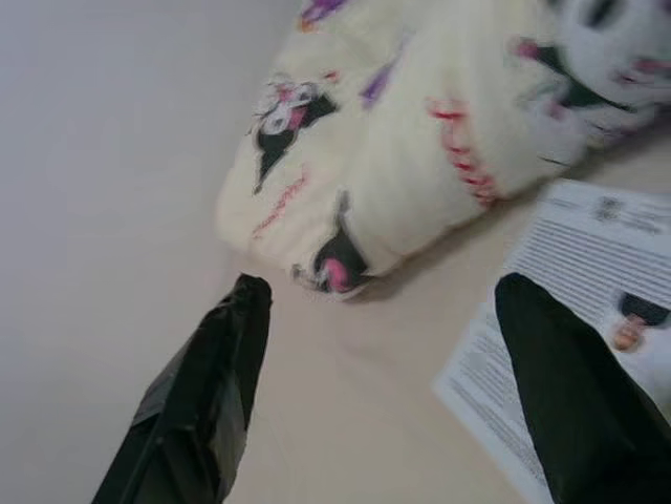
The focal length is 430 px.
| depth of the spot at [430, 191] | 0.346 m |
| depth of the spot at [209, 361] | 0.072 m |
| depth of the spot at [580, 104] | 0.261 m |
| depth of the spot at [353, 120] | 0.575 m |
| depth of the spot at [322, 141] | 0.634 m |
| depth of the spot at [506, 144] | 0.302 m |
